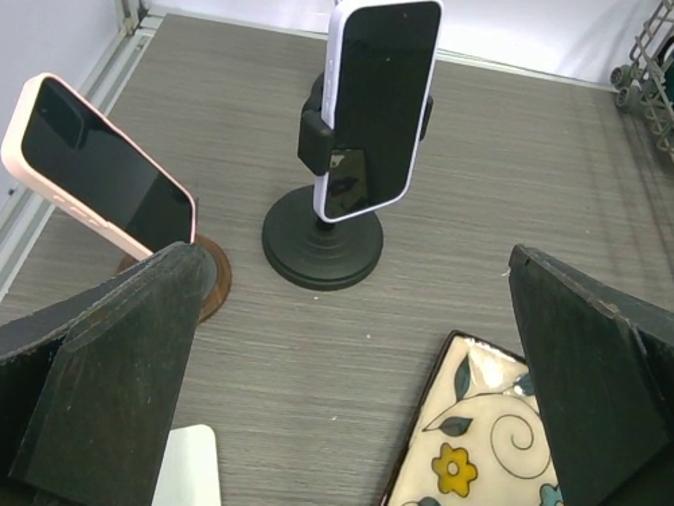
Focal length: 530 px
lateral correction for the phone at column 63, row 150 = left
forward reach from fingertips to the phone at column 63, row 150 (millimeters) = 127
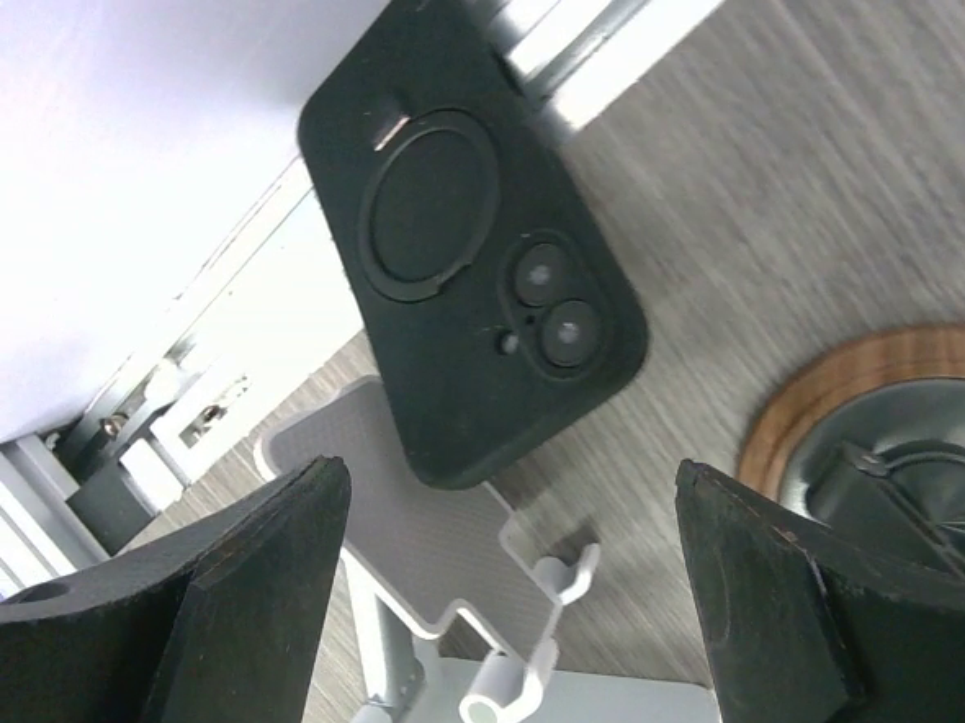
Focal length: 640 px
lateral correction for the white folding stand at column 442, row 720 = left
